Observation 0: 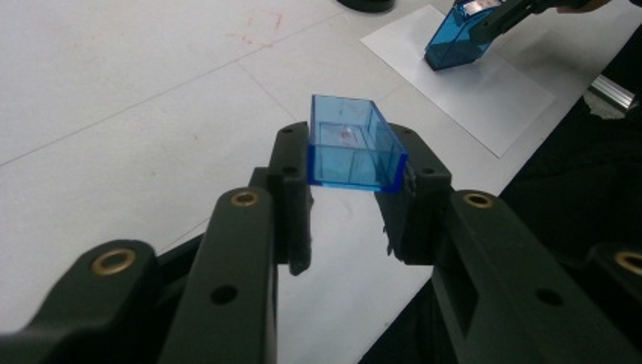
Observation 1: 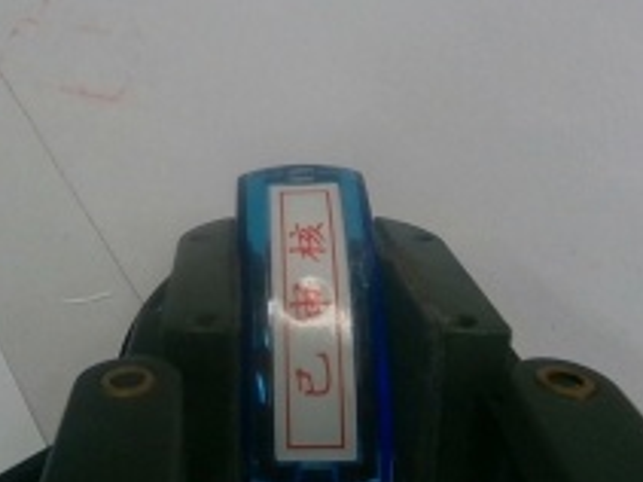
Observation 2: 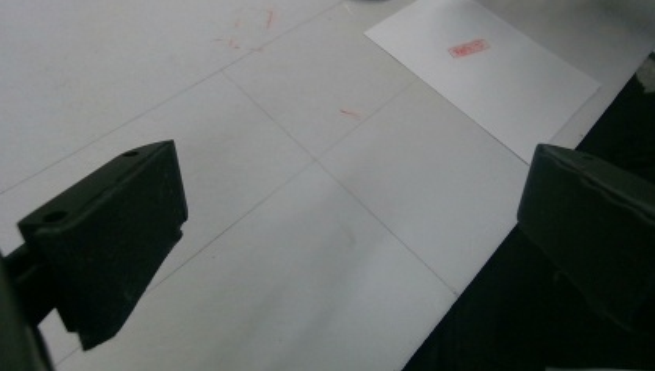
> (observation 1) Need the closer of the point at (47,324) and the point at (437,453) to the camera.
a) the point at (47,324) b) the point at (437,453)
b
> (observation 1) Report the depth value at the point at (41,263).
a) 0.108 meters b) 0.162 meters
b
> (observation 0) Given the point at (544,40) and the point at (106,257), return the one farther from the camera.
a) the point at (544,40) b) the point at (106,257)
a
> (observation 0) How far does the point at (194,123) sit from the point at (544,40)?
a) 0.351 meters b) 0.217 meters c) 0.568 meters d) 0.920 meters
a
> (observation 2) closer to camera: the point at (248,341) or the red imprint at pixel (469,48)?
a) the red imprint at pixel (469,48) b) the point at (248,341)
b
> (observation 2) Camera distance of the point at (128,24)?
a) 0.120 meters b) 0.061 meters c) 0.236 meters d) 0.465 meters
c
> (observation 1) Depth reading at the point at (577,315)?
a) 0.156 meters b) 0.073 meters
a
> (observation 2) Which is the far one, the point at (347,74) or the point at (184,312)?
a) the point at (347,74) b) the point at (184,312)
a
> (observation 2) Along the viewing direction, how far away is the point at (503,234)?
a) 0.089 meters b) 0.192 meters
b
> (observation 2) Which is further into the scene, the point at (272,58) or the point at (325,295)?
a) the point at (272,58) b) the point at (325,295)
a
